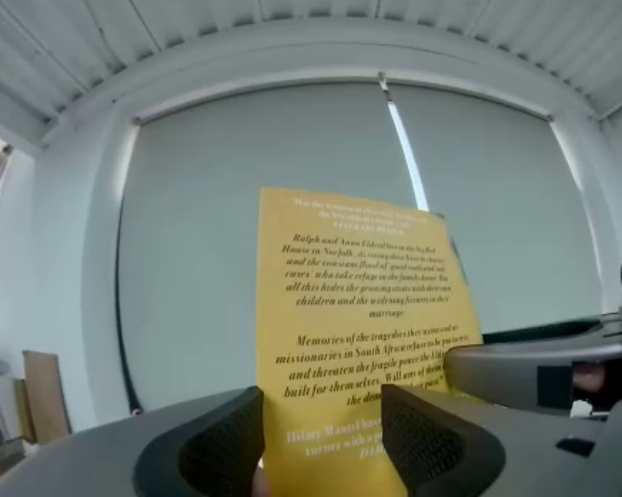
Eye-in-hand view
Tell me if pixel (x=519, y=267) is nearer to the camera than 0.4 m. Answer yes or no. no
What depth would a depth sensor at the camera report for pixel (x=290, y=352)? 0.095 m
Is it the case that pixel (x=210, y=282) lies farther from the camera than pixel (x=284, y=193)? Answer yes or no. yes
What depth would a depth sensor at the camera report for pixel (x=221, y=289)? 0.978 m
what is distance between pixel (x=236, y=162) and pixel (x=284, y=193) 1.149 m
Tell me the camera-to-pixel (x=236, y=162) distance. 1.122 m
